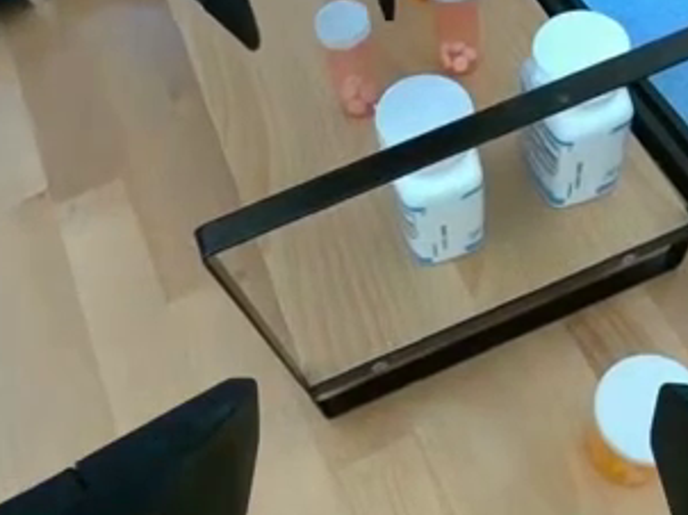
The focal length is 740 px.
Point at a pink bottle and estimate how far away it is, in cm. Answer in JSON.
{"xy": [342, 21], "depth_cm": 35.1}
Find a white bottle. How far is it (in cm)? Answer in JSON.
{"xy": [427, 101], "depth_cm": 29.6}
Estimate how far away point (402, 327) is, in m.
0.347
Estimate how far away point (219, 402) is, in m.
0.096
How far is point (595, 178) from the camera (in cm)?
34.4
